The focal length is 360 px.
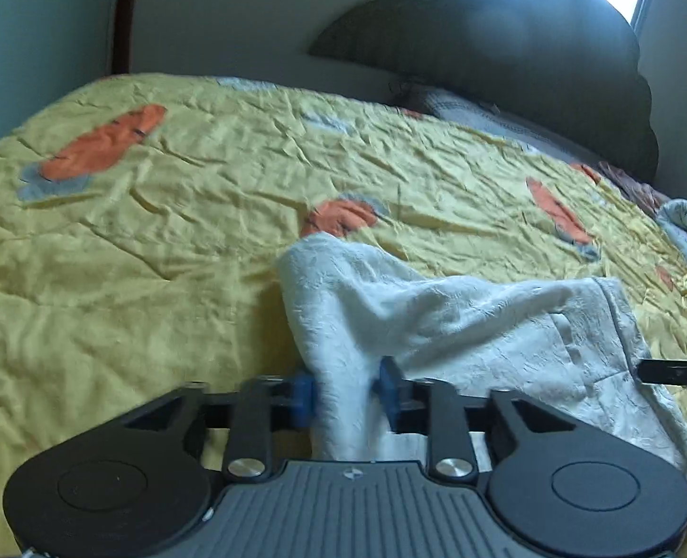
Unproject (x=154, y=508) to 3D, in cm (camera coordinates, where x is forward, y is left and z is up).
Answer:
(4.5, 3.2, -3.9)

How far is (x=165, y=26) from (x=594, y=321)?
4.895 ft

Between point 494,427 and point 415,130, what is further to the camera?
point 415,130

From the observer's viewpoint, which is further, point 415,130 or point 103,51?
point 103,51

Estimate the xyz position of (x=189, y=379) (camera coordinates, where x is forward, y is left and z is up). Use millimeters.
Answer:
(152, 73, -47)

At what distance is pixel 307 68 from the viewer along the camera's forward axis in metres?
1.128

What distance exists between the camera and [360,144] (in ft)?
1.339

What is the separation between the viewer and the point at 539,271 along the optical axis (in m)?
0.306

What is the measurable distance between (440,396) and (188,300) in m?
0.150

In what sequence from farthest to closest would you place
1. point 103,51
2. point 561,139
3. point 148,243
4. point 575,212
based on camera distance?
point 561,139, point 103,51, point 575,212, point 148,243

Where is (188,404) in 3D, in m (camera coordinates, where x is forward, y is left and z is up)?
(0.082, 0.041, -0.033)

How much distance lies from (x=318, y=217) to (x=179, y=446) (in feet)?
0.730

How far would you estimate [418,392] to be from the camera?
0.101 meters

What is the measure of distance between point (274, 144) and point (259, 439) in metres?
0.347

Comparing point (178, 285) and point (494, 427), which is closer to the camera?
point (494, 427)

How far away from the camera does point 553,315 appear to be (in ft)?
0.682

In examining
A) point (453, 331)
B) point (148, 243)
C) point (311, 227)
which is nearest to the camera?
point (453, 331)

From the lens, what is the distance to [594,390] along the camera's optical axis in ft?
0.569

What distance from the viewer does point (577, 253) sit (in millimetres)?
361

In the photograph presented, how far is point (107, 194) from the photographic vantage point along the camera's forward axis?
23.3cm

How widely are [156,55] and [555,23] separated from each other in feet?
5.184

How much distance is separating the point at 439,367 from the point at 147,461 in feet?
0.454

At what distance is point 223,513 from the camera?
0.048 meters
